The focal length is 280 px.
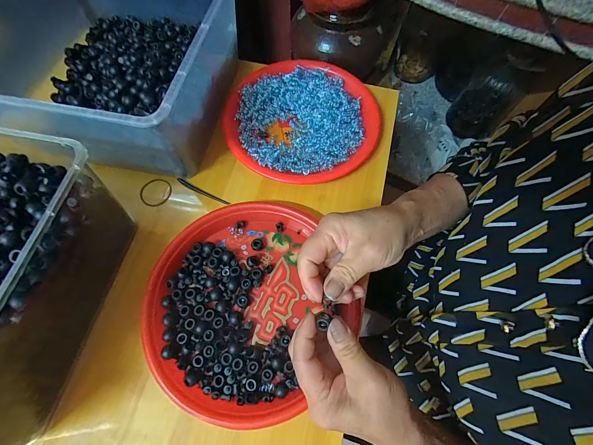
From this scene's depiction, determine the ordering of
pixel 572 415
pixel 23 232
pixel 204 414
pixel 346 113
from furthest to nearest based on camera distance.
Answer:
1. pixel 346 113
2. pixel 204 414
3. pixel 23 232
4. pixel 572 415

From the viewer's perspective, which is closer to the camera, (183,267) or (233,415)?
(233,415)

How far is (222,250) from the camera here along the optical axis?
0.35 metres

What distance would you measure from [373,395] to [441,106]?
114.7 cm

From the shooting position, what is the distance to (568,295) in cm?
17.8

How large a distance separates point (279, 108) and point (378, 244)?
0.990ft

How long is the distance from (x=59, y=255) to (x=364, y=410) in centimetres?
29.4

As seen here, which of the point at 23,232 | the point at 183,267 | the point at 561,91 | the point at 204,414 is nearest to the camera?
the point at 561,91

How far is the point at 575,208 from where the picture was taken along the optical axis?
0.18m

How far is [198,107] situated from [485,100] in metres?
0.92

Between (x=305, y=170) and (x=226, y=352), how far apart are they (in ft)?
0.82

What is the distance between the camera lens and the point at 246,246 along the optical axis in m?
0.37

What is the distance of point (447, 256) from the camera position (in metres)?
0.26

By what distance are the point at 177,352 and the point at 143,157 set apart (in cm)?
24.4

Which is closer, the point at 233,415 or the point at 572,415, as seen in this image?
the point at 572,415

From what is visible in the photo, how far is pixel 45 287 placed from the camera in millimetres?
255

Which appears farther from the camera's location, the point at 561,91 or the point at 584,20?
the point at 584,20

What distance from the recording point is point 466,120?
0.94m

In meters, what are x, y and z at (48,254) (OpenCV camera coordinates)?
(-0.217, 0.028, 0.251)

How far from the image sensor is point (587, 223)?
176mm

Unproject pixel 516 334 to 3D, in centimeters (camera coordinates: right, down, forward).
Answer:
(15.9, 8.1, 20.3)

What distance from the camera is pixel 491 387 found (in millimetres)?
203

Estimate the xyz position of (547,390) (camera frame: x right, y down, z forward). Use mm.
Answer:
(159, 106, 177)
